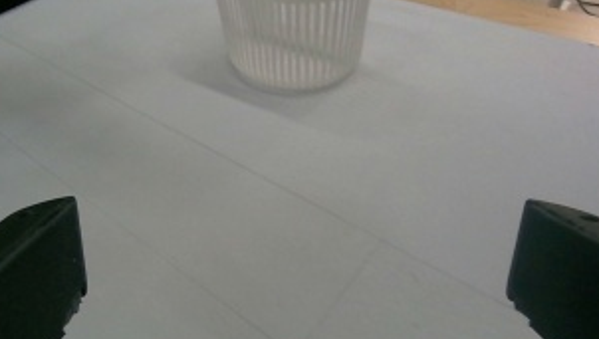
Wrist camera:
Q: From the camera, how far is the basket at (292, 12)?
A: 32.7 cm.
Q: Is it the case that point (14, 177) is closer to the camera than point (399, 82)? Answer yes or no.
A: Yes.
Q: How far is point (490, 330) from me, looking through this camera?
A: 23.5 cm.
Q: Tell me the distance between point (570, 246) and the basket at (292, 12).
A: 28.3 cm.
